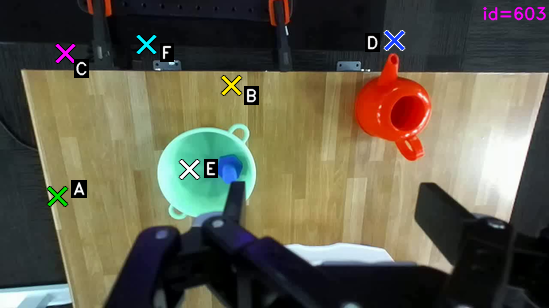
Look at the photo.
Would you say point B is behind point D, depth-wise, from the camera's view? Nope.
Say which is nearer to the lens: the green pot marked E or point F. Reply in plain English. Closer: point F
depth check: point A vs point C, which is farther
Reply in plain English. Point C lies farther out.
